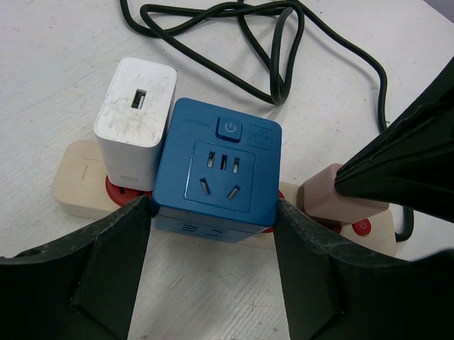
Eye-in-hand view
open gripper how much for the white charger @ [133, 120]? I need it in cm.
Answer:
Approx. 3.3 cm.
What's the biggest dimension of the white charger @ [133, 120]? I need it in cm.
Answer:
Approx. 7.3 cm.
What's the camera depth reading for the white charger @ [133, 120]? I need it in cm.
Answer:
Approx. 13.4 cm.
